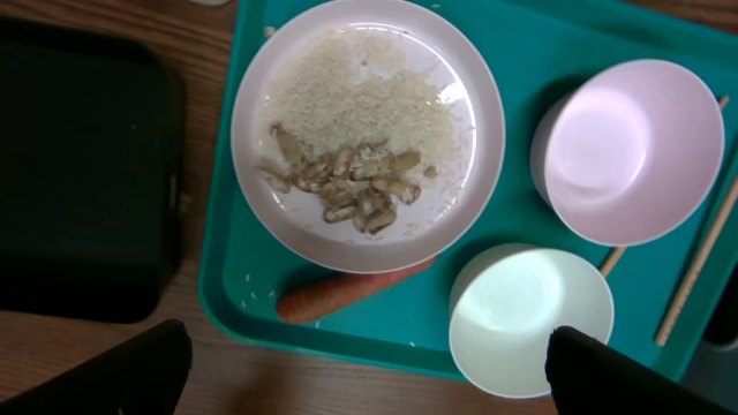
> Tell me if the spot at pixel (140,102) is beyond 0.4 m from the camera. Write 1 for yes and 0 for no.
0
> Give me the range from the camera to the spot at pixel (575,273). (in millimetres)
275
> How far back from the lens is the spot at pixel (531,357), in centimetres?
30.1
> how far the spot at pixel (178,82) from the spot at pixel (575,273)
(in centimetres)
31.6
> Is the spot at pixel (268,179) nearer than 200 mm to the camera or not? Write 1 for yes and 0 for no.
0
